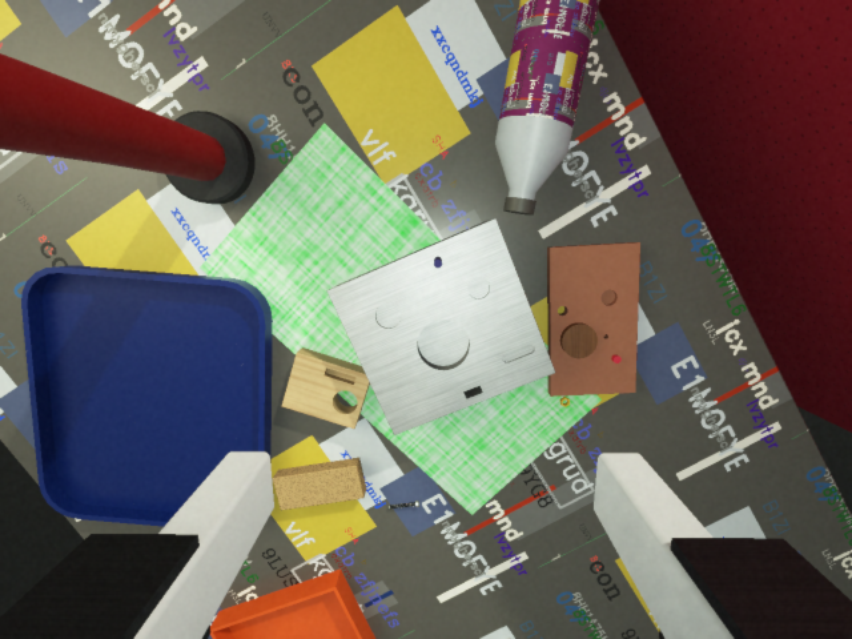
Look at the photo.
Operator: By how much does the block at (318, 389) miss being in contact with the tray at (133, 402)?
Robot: 0.019m
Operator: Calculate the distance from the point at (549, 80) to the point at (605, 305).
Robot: 0.229m
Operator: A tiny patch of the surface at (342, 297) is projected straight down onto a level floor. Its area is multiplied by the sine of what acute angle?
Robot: 90°
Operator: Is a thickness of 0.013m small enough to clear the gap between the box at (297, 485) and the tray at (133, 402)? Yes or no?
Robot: No
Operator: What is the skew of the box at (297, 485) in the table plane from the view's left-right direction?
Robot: 10°
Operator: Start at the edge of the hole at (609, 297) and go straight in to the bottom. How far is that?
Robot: 0.007m
